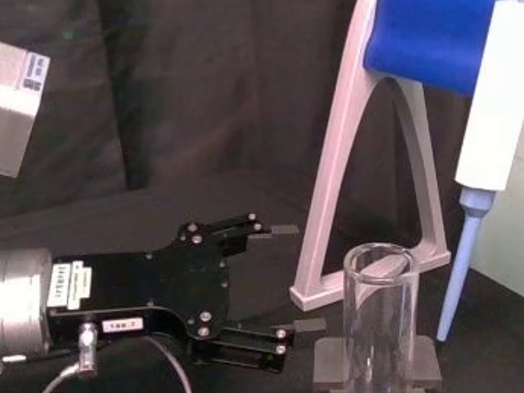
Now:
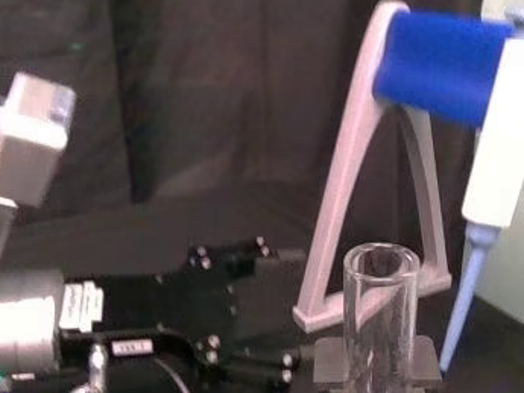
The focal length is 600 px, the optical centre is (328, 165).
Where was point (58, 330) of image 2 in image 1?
[45, 308]
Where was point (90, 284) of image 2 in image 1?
[78, 263]
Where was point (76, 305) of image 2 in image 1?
[64, 284]
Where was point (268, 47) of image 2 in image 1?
[259, 29]
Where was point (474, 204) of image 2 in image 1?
[467, 169]
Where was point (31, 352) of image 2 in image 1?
[18, 331]
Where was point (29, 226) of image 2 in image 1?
[25, 216]
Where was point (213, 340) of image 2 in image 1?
[205, 316]
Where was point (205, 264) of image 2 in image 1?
[196, 240]
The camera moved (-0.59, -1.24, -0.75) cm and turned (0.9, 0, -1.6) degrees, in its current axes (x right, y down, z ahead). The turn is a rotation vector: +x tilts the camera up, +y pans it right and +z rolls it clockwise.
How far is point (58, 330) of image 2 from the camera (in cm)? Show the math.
Match in image 1: (45, 308)
Lens distortion: small
Without the rotation = (45, 308) rotated by (-0.9, 0, 1.6) degrees = (40, 310)
Disparity in y = 310 - 330 = -20 px
Pixels from centre = 310 - 165 = 145 px
Depth = (focal length · move down - pixels from centre · move ahead) / disparity = (600 · (-1.24) - 145 · (-0.75)) / (-20) = (-744 - (-108.75)) / (-20) = -635.25 / (-20) = 31.8 cm
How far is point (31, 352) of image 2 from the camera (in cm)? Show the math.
Match in image 1: (18, 331)
Lens distortion: small
Without the rotation = (18, 331) rotated by (-0.9, 0, 1.6) degrees = (12, 332)
Disparity in y = 332 - 352 = -20 px
Pixels from centre = 332 - 165 = 167 px
Depth = (focal length · move down - pixels from centre · move ahead) / disparity = (600 · (-1.24) - 167 · (-0.75)) / (-20) = (-744 - (-125.25)) / (-20) = -618.75 / (-20) = 30.9 cm
